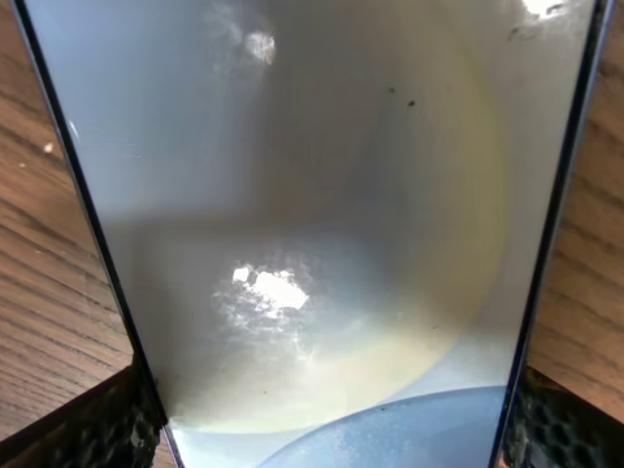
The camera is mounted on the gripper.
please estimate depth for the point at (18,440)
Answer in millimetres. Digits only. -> 62
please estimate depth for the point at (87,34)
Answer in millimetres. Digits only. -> 63
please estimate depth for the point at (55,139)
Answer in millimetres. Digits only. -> 73
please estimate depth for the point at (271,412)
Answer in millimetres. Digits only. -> 91
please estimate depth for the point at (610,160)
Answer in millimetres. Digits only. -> 68
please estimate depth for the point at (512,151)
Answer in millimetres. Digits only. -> 66
